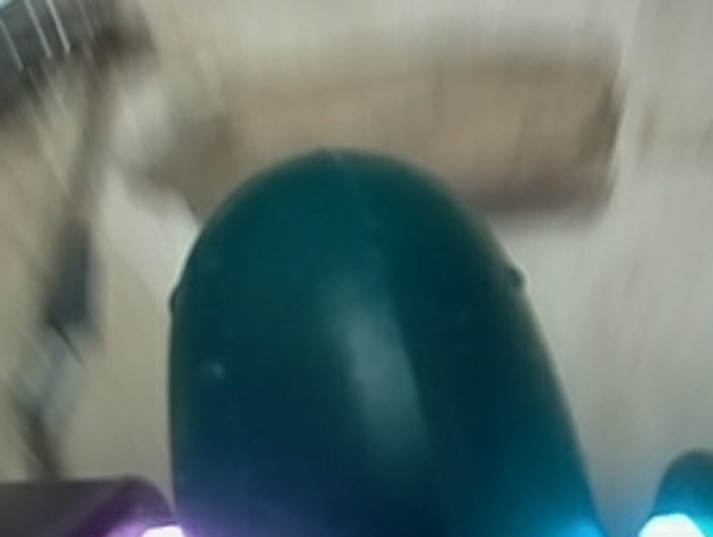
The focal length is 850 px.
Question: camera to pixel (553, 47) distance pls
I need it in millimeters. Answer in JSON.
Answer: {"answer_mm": 118}

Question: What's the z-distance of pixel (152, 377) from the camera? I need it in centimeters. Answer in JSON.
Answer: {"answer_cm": 12.0}

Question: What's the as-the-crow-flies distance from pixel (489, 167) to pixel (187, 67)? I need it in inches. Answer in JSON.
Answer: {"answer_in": 1.9}

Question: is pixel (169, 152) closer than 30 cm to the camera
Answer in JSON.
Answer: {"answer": true}

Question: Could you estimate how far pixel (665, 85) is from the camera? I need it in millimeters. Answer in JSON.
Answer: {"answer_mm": 117}

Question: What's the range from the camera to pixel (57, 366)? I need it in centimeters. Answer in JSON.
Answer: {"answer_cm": 12.1}

